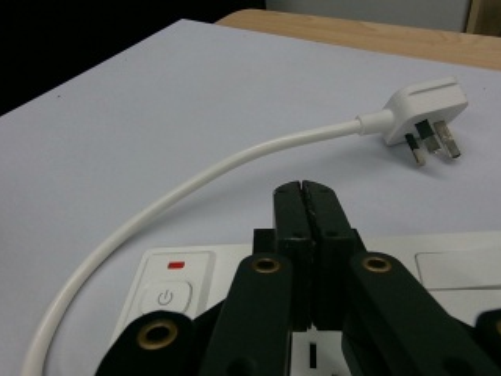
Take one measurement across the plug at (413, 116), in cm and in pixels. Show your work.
True size ≈ 4.0 cm
Edge pixels: (407, 87), (423, 163)
Size in the image = √((423 - 407)² + (163 - 87)²) = 78 px
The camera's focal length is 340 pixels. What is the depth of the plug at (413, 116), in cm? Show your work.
Depth = focal length × true size / size in the image = 340 × 4.0 / 78 = 17.4 cm
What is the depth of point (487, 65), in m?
0.27
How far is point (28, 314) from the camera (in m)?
0.16
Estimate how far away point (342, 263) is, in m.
0.08
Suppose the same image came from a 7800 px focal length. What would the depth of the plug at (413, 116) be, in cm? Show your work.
Depth = focal length × true size / size in the image = 7800 × 4.0 / 78 = 400.0 cm
